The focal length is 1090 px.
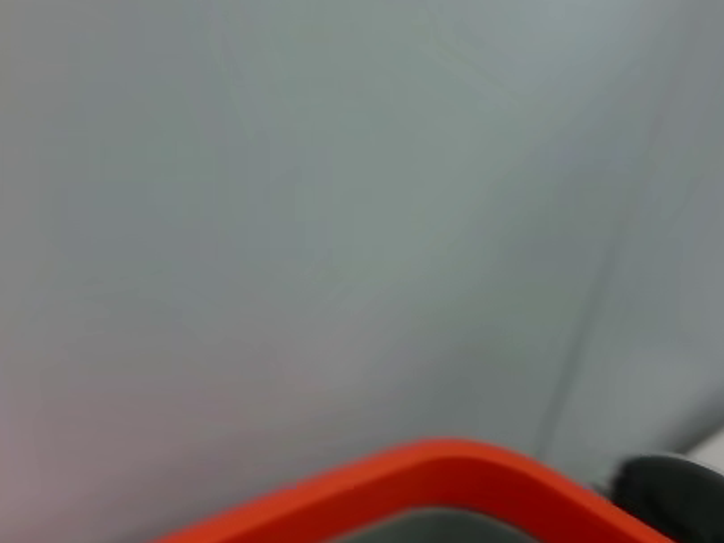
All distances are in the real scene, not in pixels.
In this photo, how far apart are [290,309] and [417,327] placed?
0.078 metres

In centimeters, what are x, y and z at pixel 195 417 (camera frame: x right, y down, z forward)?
(-5.3, 4.6, 34.3)

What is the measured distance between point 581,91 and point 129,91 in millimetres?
214

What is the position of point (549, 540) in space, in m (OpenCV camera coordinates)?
(0.064, 0.092, 0.382)

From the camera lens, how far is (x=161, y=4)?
0.261 m

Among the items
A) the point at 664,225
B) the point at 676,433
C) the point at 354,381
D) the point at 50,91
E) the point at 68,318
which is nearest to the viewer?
the point at 50,91

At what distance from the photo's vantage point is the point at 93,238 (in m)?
0.279

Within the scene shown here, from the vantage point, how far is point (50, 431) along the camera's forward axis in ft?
0.986

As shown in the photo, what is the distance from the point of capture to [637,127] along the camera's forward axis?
1.557 ft

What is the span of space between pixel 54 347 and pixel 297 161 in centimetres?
9.0

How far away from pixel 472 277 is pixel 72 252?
0.195 meters

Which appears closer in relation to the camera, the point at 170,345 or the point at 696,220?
the point at 170,345

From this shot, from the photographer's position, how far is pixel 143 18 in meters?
0.259

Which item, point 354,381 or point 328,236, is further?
point 354,381

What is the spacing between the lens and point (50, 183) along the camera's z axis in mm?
261

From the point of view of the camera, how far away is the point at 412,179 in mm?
369

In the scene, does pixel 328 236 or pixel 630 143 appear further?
pixel 630 143

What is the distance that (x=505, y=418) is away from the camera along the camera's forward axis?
0.510 meters

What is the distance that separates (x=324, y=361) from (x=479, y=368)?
108 mm

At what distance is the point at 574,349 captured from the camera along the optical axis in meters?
0.533

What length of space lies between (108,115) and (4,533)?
0.414 feet

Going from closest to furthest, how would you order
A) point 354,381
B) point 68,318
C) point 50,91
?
point 50,91 → point 68,318 → point 354,381

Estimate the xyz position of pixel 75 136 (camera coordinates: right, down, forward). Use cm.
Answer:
(-7.0, -3.3, 26.0)
